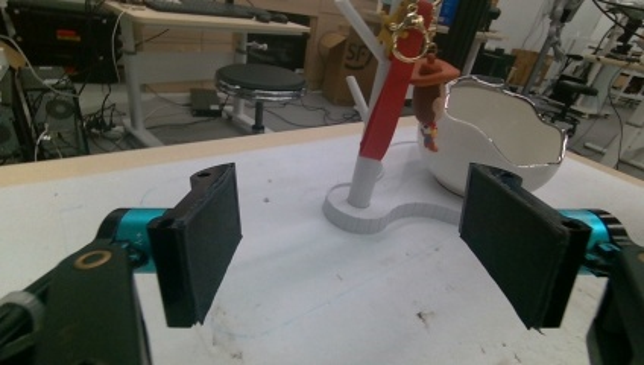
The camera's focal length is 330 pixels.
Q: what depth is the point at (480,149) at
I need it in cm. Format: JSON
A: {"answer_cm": 27.8}
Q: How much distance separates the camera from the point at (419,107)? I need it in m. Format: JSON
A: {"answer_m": 0.240}
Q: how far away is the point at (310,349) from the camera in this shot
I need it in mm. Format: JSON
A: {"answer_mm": 180}
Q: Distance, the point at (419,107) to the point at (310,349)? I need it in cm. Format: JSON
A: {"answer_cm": 17.6}
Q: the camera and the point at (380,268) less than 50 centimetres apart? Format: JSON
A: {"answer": true}
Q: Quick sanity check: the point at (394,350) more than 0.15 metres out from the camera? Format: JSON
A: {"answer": true}
